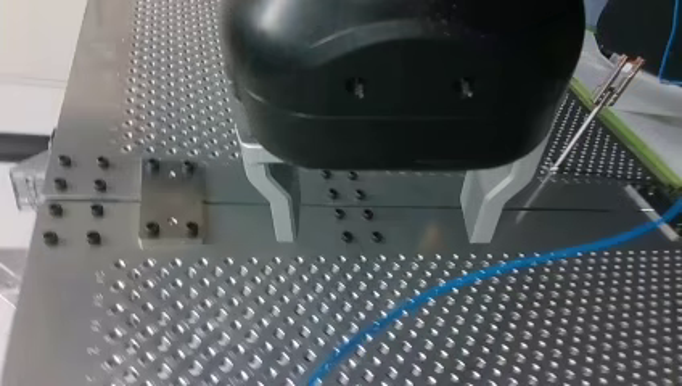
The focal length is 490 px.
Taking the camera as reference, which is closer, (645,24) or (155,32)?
(155,32)

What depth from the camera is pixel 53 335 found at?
1.054 feet

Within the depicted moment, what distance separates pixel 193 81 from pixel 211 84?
0.020m

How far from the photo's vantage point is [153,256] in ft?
1.266

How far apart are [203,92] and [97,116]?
12.3cm

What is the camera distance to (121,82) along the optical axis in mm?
537

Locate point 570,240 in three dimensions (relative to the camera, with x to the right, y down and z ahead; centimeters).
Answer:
(25.3, 3.7, 55.4)

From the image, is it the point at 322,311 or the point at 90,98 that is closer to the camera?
the point at 322,311

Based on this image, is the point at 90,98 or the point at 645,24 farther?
the point at 645,24

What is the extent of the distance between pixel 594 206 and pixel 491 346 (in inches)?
12.12

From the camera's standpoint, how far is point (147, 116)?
50.6 cm

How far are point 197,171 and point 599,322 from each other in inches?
16.13

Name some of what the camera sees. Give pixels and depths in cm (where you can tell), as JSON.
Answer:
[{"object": "cable", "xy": [481, 274]}, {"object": "forked clip", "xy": [620, 74], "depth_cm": 57.7}, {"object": "bolted metal block", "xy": [171, 200], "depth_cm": 42.8}]

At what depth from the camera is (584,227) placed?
58.3 centimetres

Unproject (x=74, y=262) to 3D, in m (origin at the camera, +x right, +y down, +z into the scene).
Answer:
(-0.201, 0.041, 0.363)

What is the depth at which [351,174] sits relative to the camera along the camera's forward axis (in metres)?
0.530

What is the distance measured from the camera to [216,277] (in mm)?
388

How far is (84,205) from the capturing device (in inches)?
15.90
